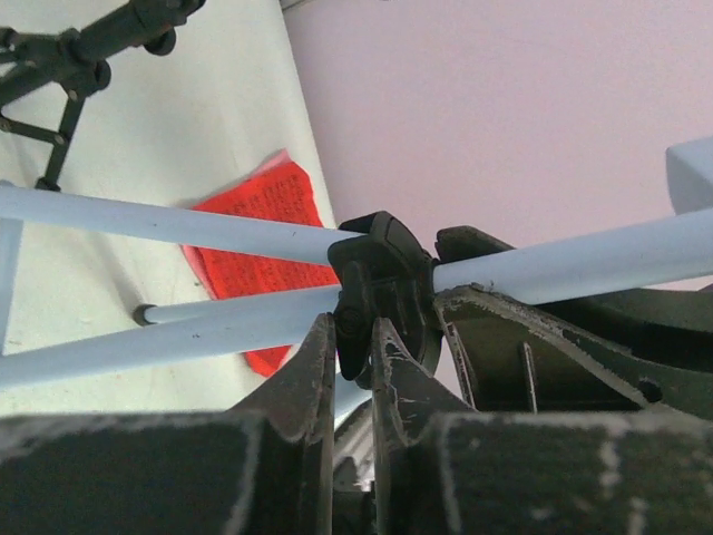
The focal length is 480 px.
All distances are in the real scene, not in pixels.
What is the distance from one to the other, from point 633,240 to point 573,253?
0.68 inches

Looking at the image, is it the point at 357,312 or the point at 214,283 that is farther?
the point at 214,283

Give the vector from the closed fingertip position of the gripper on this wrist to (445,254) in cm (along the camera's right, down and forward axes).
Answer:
(2.9, -2.3, 1.1)

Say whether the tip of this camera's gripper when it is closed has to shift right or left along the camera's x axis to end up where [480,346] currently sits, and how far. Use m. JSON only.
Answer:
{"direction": "right", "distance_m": 0.043}

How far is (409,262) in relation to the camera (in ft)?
0.505

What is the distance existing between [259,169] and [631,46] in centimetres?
54.6

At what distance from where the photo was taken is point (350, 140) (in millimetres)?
833

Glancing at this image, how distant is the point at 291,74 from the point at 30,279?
56.0 cm

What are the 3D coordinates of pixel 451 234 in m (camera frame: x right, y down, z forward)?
(0.032, -0.011, 0.162)

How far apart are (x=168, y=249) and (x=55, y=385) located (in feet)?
0.536

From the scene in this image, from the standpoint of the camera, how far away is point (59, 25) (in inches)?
16.00

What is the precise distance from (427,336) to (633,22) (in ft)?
2.349

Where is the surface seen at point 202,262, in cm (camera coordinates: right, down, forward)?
(-16.0, -0.5, 50.1)

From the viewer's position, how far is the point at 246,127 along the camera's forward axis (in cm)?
63.4

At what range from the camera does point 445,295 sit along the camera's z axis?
6.19 inches

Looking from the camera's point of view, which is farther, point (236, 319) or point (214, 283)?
point (214, 283)

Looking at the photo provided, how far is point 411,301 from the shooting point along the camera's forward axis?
0.153 meters

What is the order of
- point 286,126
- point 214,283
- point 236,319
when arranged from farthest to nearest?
point 286,126, point 214,283, point 236,319

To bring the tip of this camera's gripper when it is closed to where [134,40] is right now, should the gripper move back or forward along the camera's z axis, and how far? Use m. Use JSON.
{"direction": "forward", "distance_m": 0.121}

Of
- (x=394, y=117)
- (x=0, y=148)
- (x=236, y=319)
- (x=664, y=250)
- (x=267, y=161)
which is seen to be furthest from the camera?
(x=394, y=117)

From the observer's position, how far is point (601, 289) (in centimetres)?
14.7

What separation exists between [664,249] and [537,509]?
135 millimetres

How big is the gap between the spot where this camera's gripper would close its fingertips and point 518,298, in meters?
0.053

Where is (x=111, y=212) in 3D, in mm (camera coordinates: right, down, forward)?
(-101, -23, 199)

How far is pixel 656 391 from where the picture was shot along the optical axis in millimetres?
160

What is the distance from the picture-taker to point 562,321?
6.45 inches

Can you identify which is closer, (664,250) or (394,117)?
(664,250)
